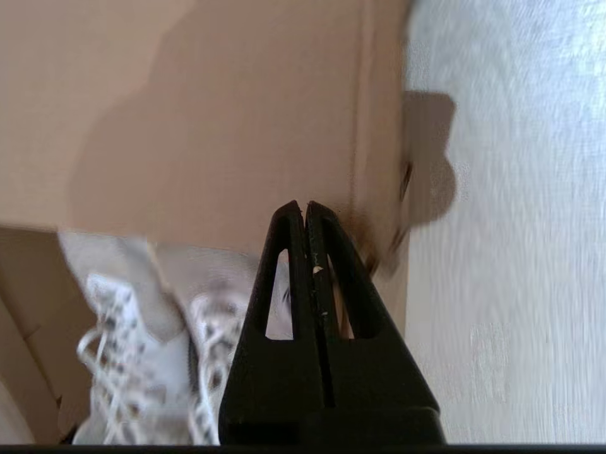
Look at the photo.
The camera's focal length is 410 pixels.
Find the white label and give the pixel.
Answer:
Not in view
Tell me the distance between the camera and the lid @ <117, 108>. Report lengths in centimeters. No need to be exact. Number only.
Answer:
18
